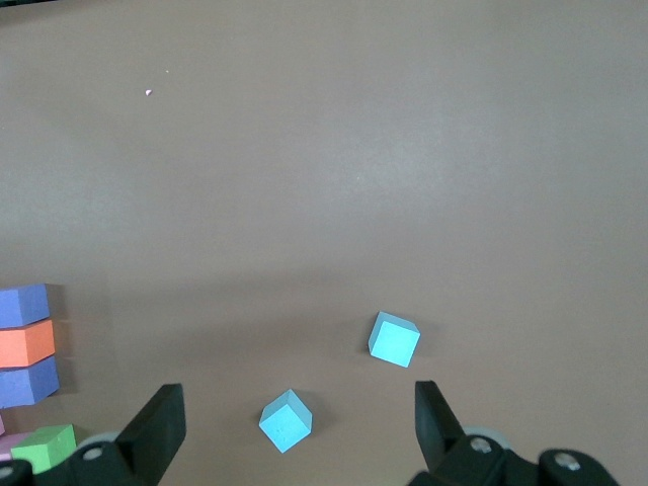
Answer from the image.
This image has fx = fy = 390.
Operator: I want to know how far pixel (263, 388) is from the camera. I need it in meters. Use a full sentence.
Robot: The depth of pixel (263, 388) is 0.673m.
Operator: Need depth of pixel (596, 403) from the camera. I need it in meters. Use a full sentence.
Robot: Seen from the camera, pixel (596, 403) lies at a depth of 0.658m.
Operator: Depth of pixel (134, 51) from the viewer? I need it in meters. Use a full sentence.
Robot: The camera sees pixel (134, 51) at a depth of 0.630m.
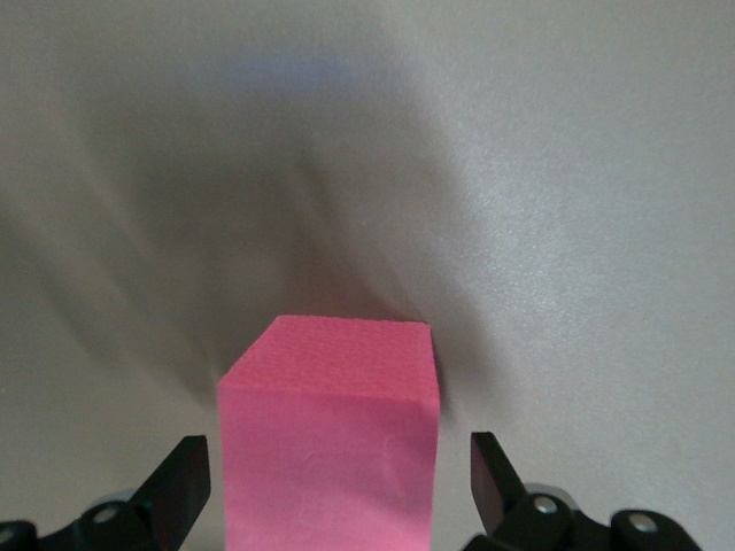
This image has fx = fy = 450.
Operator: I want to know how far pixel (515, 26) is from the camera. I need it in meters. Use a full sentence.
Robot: The depth of pixel (515, 26) is 0.144m.
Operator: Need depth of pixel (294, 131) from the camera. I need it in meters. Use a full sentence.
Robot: Seen from the camera, pixel (294, 131) lies at a depth of 0.156m.
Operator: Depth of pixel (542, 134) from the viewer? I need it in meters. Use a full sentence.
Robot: The camera sees pixel (542, 134) at a depth of 0.150m.
